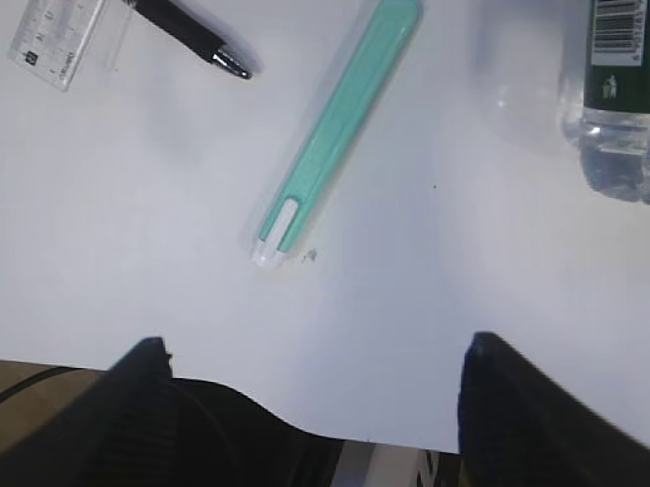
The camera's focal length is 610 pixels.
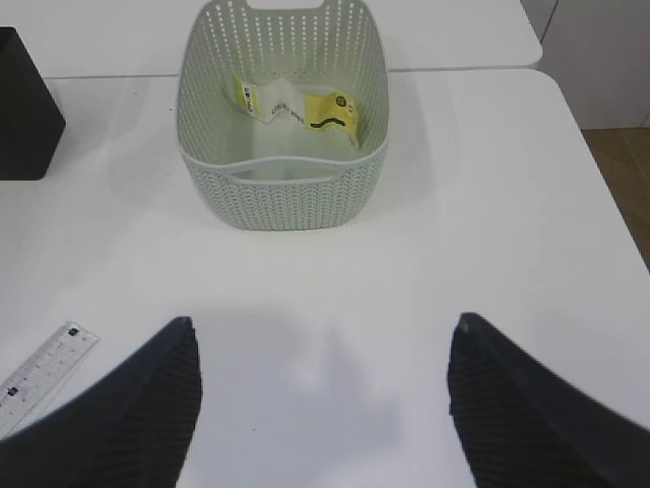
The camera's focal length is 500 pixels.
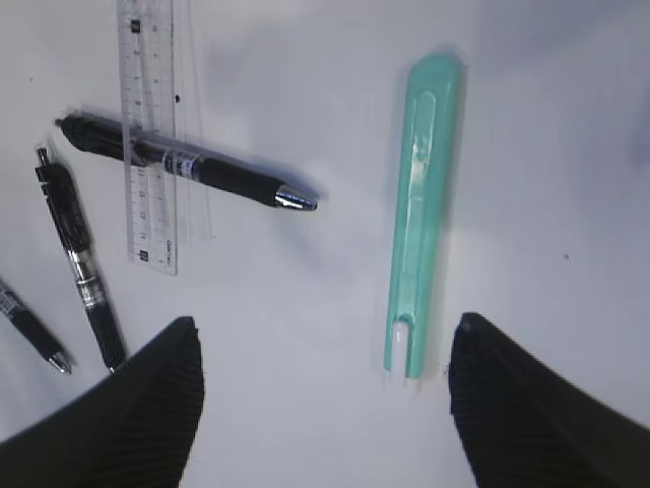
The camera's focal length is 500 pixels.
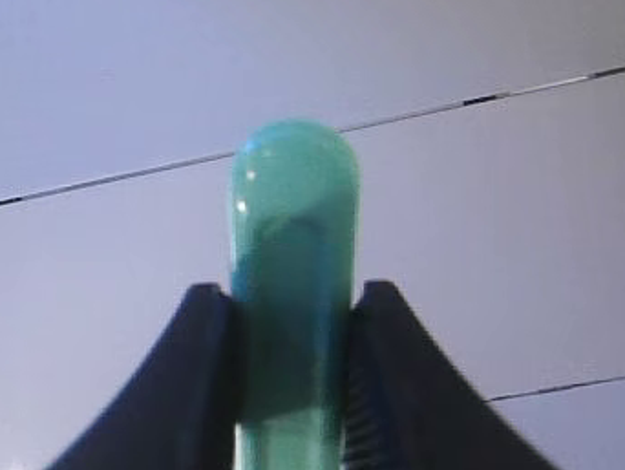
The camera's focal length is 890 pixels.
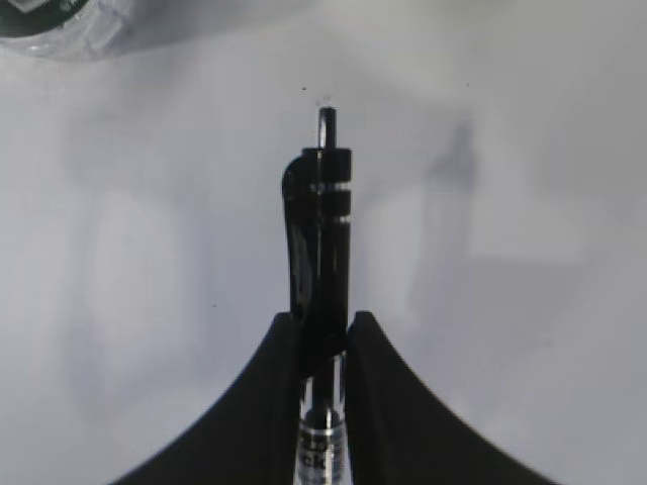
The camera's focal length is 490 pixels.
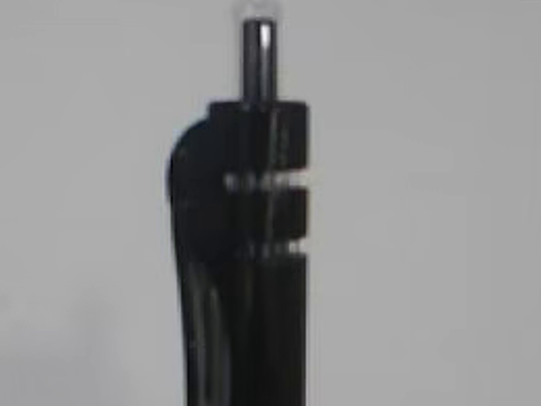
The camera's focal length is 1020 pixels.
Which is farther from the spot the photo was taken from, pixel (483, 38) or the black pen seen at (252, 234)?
pixel (483, 38)
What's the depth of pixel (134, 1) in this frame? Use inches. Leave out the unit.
29.3
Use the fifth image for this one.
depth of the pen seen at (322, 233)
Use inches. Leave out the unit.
4.2
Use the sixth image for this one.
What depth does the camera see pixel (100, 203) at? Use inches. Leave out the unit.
23.3
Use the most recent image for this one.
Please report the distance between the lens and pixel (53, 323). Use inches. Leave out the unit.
20.6
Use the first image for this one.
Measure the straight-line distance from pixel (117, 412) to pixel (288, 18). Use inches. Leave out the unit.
7.8
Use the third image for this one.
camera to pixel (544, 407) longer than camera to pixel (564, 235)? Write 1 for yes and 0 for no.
0
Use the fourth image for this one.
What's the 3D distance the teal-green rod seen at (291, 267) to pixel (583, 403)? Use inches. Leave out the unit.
44.1
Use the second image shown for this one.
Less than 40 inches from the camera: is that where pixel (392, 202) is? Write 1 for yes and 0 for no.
1
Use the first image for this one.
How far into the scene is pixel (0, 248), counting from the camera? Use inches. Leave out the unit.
12.8
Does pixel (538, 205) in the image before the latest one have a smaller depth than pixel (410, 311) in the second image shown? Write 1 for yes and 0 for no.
1
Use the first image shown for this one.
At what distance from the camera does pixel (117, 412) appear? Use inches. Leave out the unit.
3.5
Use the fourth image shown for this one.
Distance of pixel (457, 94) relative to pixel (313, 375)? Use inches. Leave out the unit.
41.1
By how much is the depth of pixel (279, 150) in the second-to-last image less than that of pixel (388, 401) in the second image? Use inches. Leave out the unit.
5.4
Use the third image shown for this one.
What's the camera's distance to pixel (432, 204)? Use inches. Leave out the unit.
6.7
